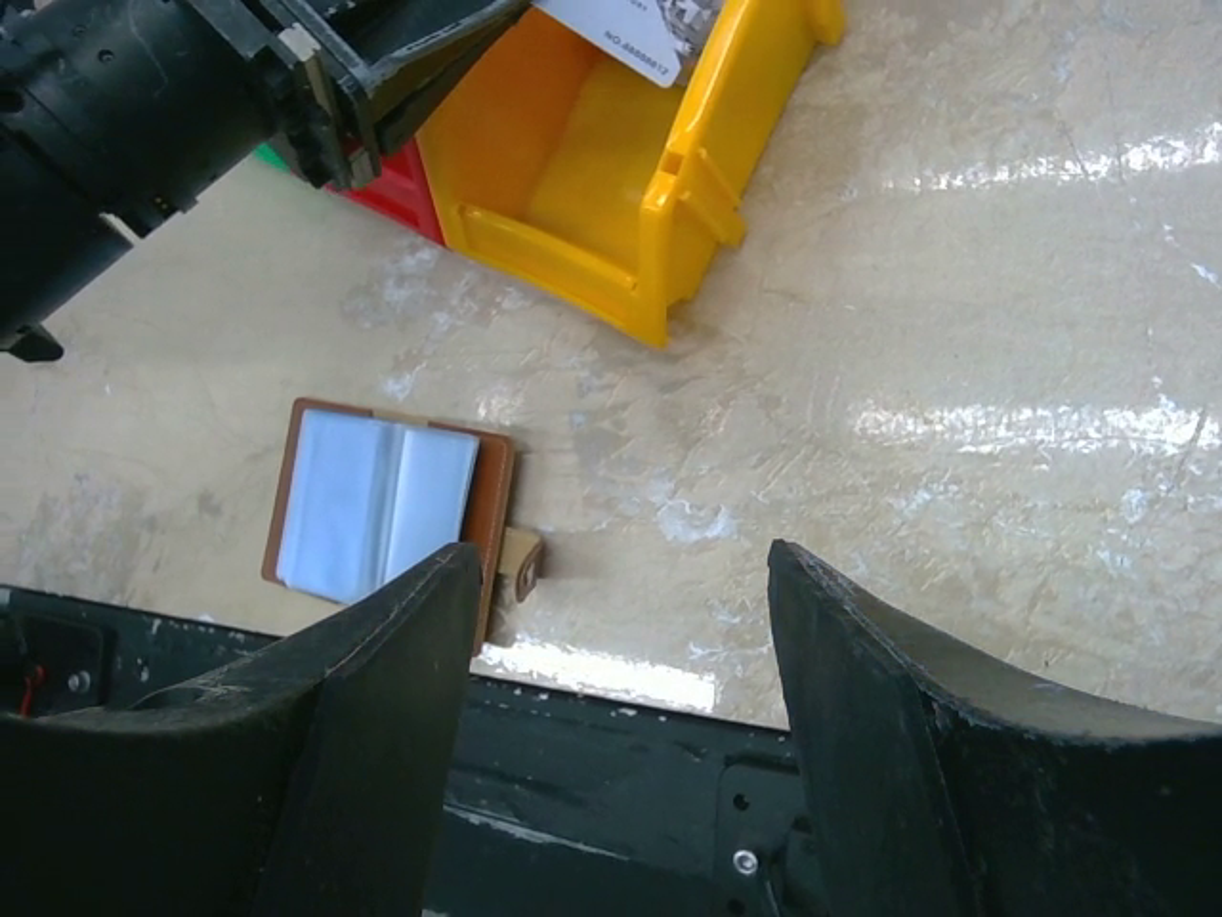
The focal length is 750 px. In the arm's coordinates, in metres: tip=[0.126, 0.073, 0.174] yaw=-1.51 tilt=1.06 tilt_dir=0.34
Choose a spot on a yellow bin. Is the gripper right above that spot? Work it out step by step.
Yellow bin: at (592, 182)
Where the gripper would land: (810, 559)
Error right in the image ≈ -0.092 m
Error up in the image ≈ 0.173 m
Image right, in the arm's axes = (cos(yaw), sin(yaw)) = (cos(-1.51), sin(-1.51)) = (0.061, -0.998)
Image up, in the arm's axes = (-sin(yaw), cos(yaw)) = (0.998, 0.061)
Move = error right · image right + error up · image up = -0.092 · (0.061, -0.998) + 0.173 · (0.998, 0.061) = (0.167, 0.102) m
Target = tip + move = (0.126, 0.073) + (0.167, 0.102) = (0.293, 0.175) m
Distance to move = √(0.167² + 0.102²) = 0.196 m
Lined up (within 0.02 m)? 0.196 ≥ 0.02, so no
